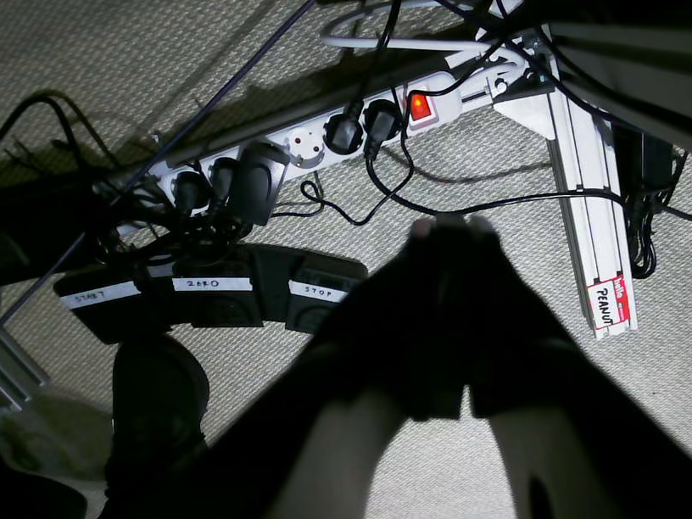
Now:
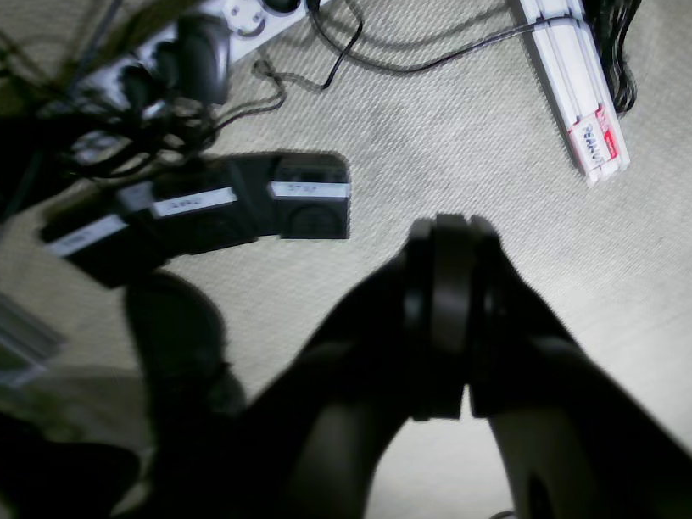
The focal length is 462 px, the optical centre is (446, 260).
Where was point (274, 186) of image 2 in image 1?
[291, 285]
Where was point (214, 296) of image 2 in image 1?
[206, 365]
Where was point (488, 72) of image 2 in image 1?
[518, 218]
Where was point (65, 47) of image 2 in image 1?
[134, 129]
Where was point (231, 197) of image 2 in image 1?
[248, 286]
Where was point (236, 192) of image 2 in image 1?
[253, 282]
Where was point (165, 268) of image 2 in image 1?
[167, 333]
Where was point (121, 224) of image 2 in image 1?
[136, 290]
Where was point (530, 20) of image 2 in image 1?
[569, 186]
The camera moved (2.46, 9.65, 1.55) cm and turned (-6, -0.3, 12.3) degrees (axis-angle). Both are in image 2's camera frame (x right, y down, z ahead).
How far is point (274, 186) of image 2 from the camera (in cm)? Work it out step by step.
In image 1: (291, 285)
Lens distortion: small
With the camera's turn undone = (291, 285) rotated by (6, 0.3, -12.3) degrees = (298, 269)
Disparity in y = 269 − 186 = 83 px
Pixels from centre = 269 − 260 = 9 px
Depth = (focal length × move down − pixels from centre × move ahead) ÷ disparity = (462 × 9.65 − 9 × 1.55) ÷ 83 = (4458.3 − 13.95) ÷ 83 = 4444.35 ÷ 83 = 53.5 cm
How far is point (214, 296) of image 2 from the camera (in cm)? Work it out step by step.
In image 1: (206, 365)
Lens distortion: small
With the camera's turn undone = (206, 365) rotated by (6, 0.3, -12.3) degrees = (237, 362)
Disparity in y = 362 − 296 = 66 px
Pixels from centre = 362 − 260 = 102 px
Depth = (focal length × move down − pixels from centre × move ahead) ÷ disparity = (462 × 9.65 − 102 × 1.55) ÷ 66 = (4458.3 − 158.1) ÷ 66 = 4300.2 ÷ 66 = 65.2 cm
